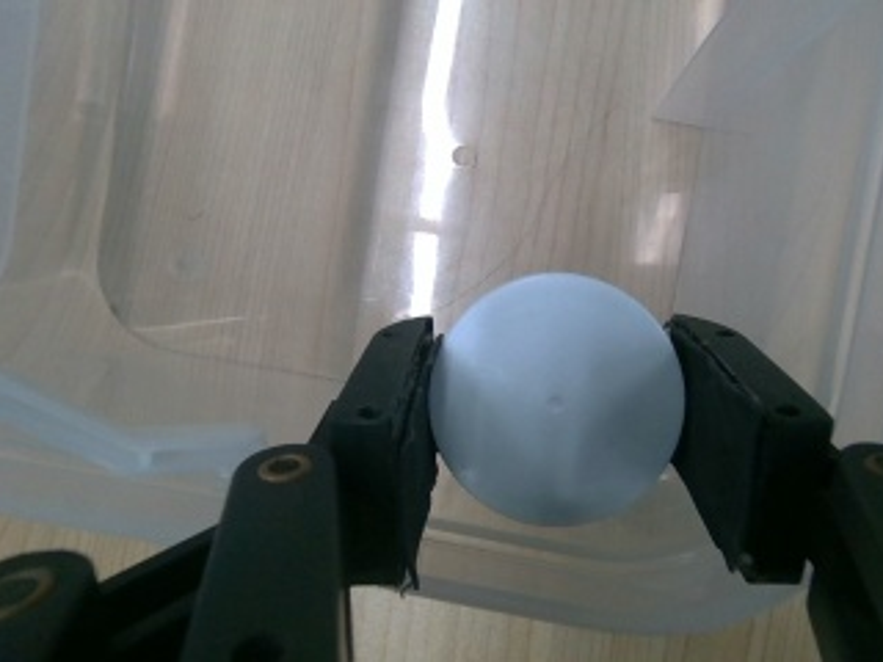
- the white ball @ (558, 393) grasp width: 35 mm
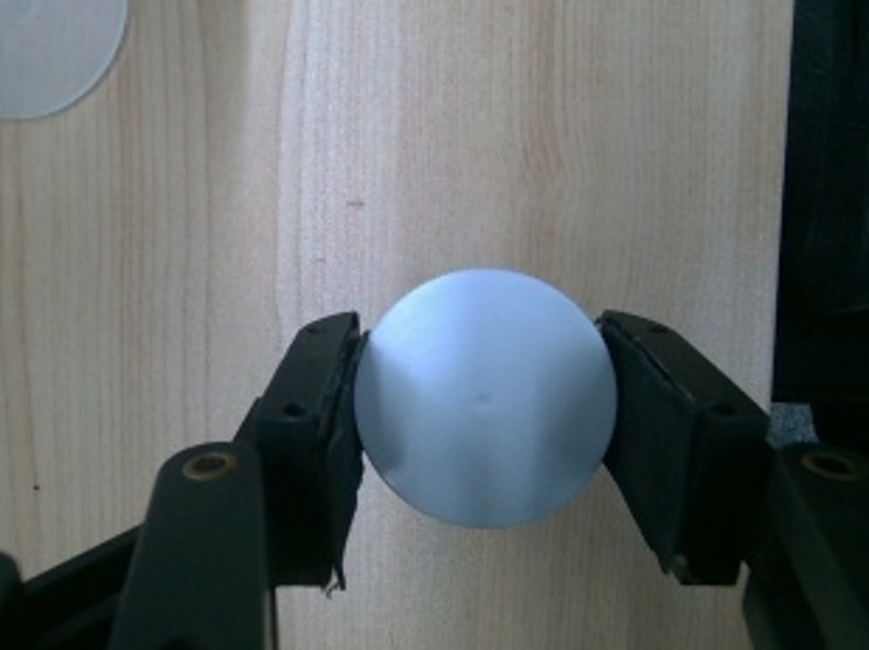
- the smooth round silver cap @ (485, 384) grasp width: 35 mm
